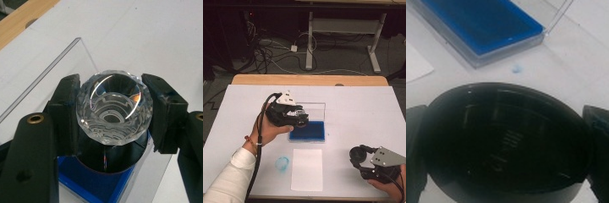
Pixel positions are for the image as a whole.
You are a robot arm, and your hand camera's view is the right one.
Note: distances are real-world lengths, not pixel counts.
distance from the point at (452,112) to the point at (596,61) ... 9 in.
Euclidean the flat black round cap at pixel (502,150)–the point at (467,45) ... 6 in.
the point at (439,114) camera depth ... 3 in.
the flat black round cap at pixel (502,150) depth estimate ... 3 in.
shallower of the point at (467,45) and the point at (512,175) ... The point at (512,175).
